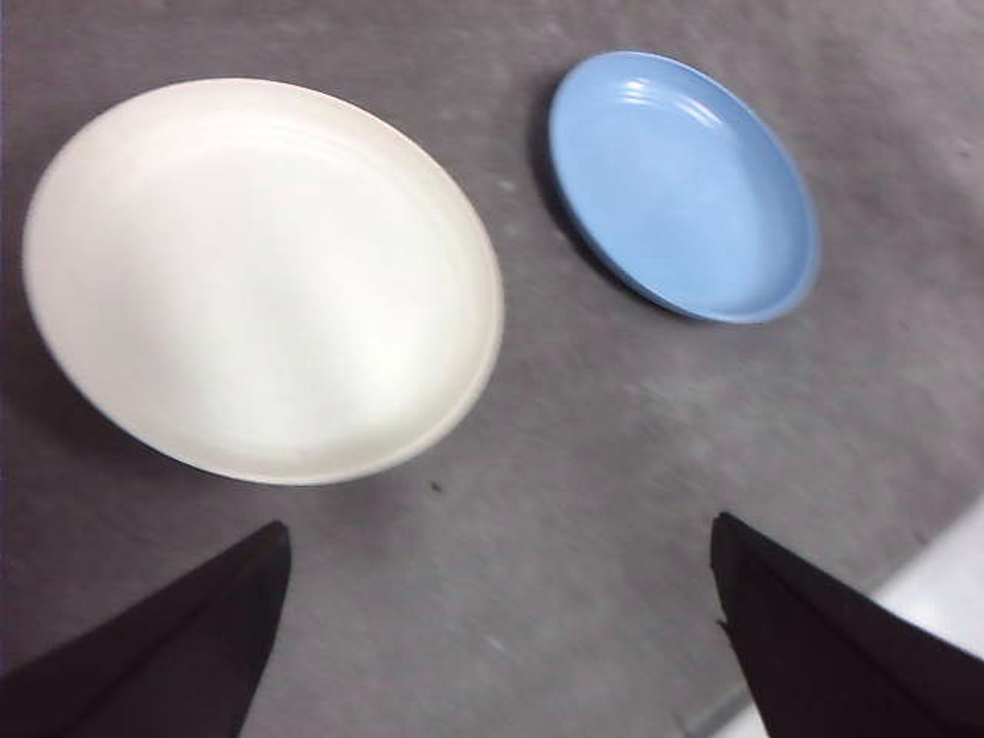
fingertips → the white plate at (262, 277): 25 centimeters
the blue plate at (683, 183) up/down offset (gripper frame): 2 centimeters up
the blue plate at (683, 183) depth: 48 centimeters
